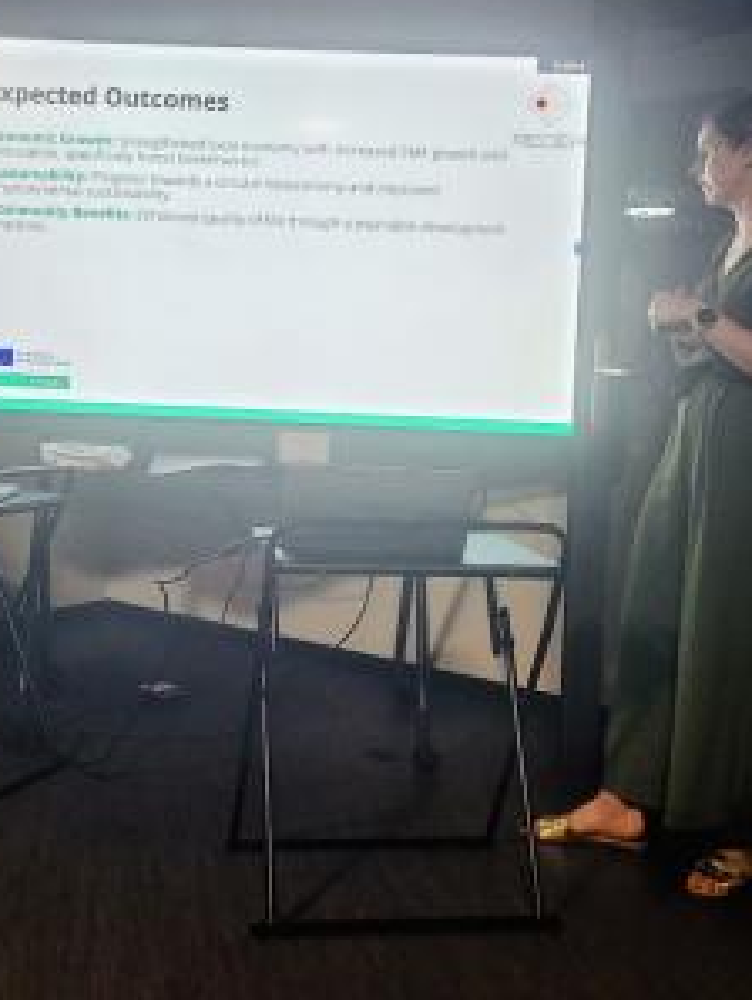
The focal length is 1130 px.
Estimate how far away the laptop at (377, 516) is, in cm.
199.9
